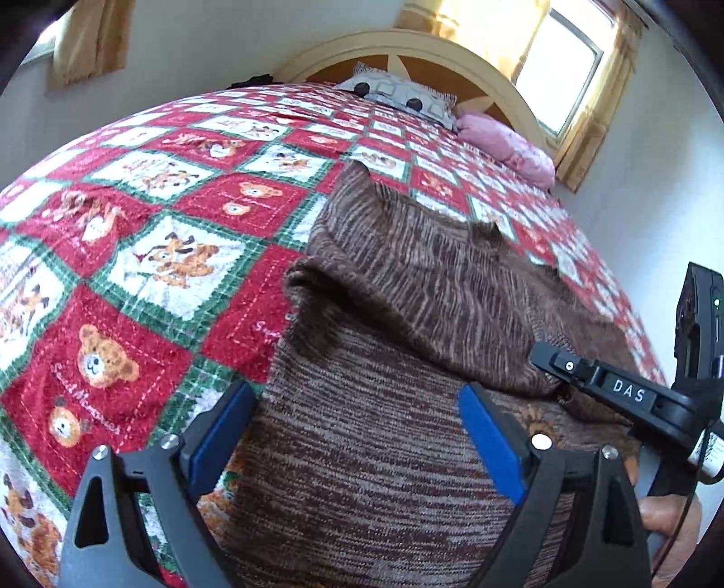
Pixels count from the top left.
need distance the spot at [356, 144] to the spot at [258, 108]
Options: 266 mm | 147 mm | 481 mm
266 mm
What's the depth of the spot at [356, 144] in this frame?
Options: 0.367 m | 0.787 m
0.367 m
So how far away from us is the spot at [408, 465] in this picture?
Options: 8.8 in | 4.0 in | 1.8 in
4.0 in
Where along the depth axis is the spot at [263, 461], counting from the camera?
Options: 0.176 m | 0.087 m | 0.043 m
0.087 m
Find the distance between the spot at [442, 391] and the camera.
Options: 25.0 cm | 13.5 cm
13.5 cm
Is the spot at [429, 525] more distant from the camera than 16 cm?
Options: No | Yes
No
